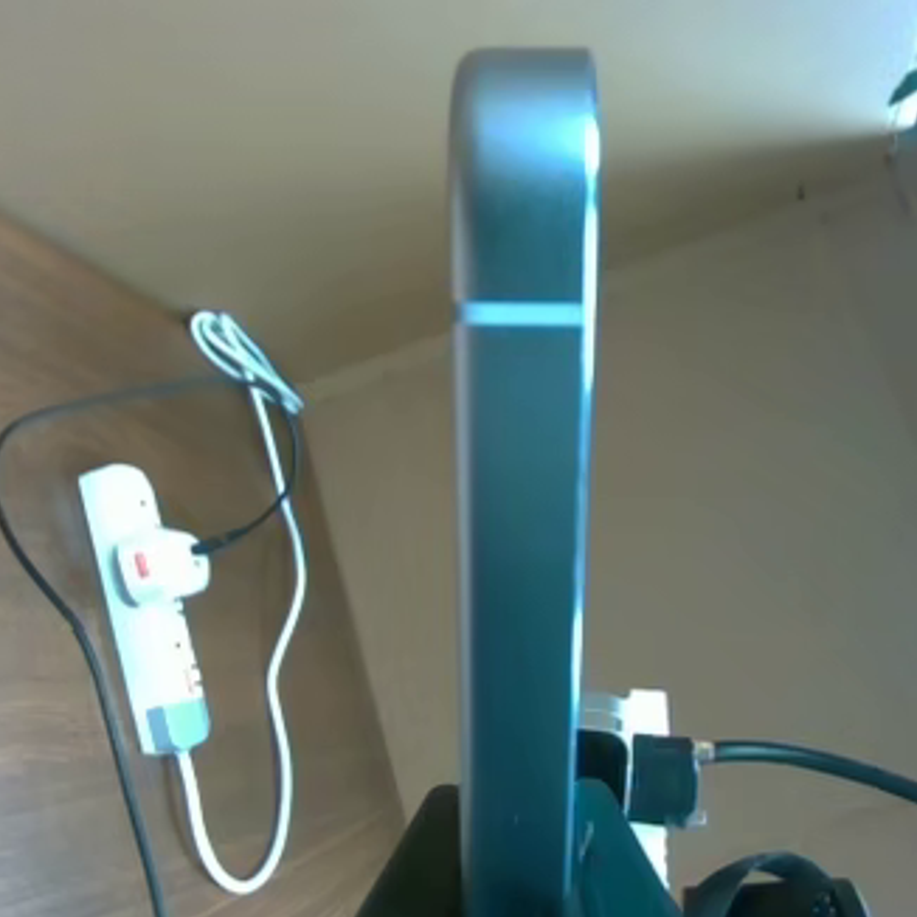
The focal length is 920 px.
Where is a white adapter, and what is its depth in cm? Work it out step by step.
Location: (153, 566)
Edges: (129, 466), (196, 745)
Apparent size = √((196 - 129)² + (745 - 466)²) = 287 px
Real size ≈ 20.3 cm
Depth = focal length × real size / apparent size = 920 × 20.3 / 287 = 65.1 cm
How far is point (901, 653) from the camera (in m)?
0.899
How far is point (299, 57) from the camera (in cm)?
59.7
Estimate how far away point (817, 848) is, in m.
0.910
